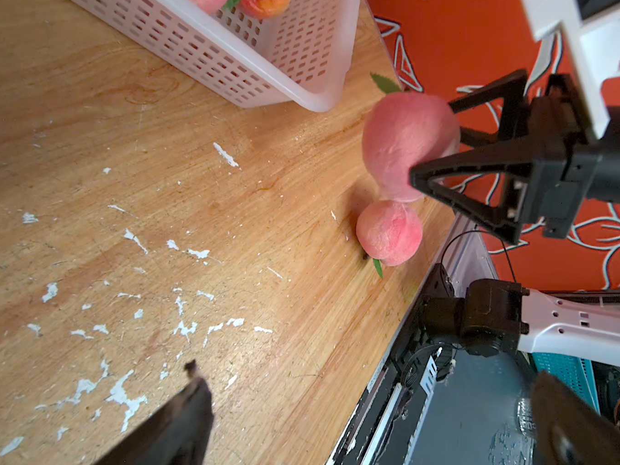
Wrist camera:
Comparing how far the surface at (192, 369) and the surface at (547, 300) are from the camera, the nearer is the surface at (192, 369).
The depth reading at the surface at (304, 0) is 338 mm.
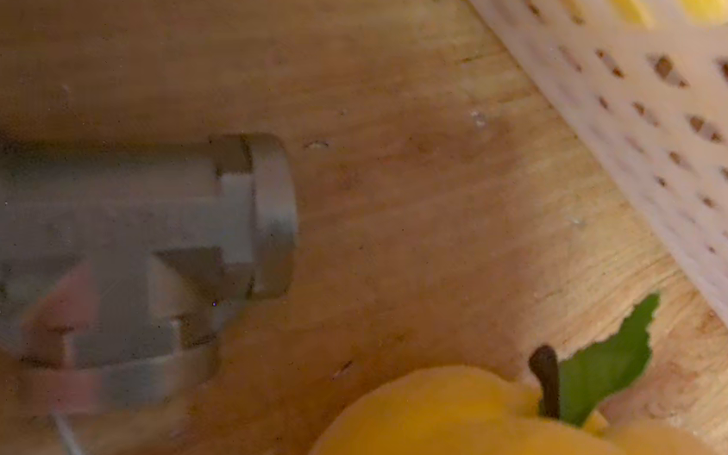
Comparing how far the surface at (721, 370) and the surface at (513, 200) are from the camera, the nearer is the surface at (513, 200).
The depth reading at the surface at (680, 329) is 157 mm.
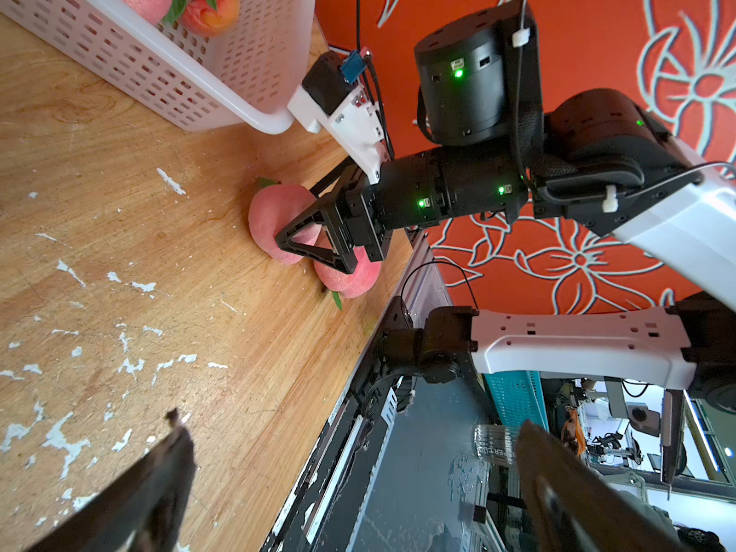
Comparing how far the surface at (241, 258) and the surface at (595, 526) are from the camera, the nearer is the surface at (595, 526).
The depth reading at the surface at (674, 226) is 225 mm.
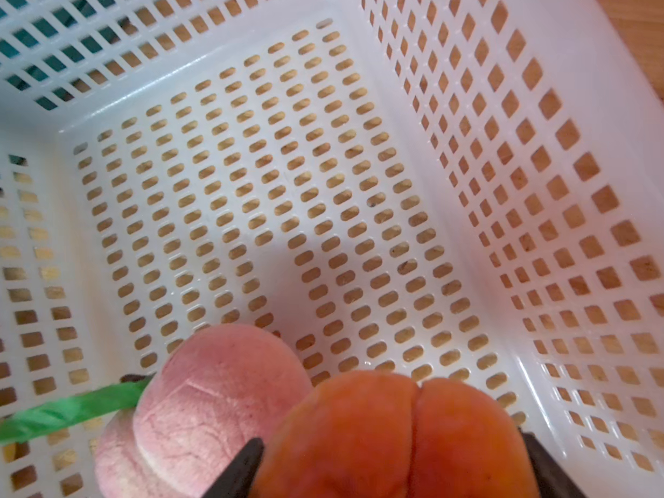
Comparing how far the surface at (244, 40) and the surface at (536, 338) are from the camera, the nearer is the surface at (536, 338).
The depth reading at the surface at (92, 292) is 224 mm.
